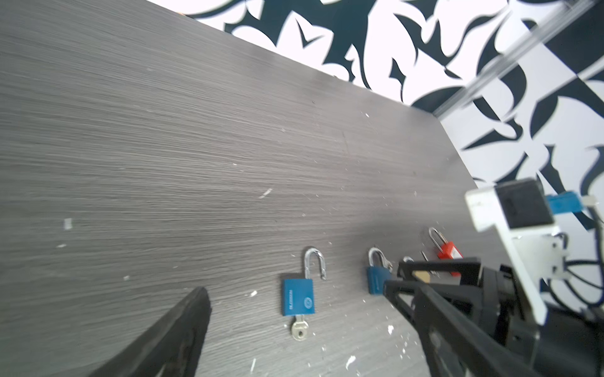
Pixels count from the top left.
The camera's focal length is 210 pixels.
estimated depth of the red padlock at (445, 249) (mm):
401
estimated depth of the small key at (300, 326) (mm):
234
estimated depth of the shackle at (311, 250) (mm):
284
